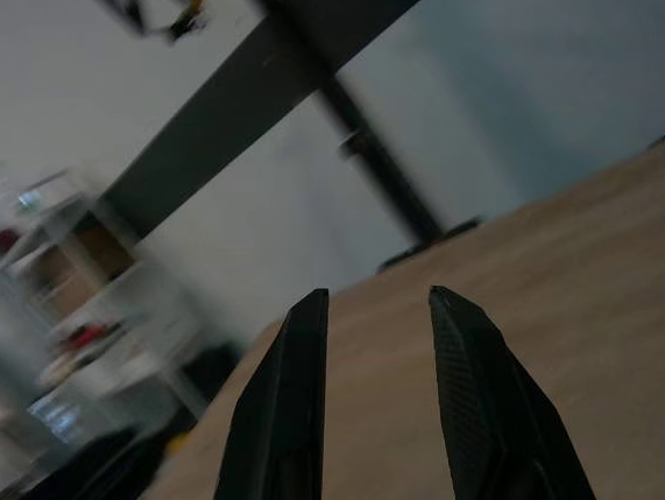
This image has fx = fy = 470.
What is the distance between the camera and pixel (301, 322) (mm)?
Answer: 87 mm
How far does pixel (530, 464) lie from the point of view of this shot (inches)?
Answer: 2.5 in
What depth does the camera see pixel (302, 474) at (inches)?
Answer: 2.6 in
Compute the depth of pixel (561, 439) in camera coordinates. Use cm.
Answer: 6.9 cm
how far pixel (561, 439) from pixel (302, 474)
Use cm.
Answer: 3.8 cm
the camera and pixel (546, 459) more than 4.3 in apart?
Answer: nope
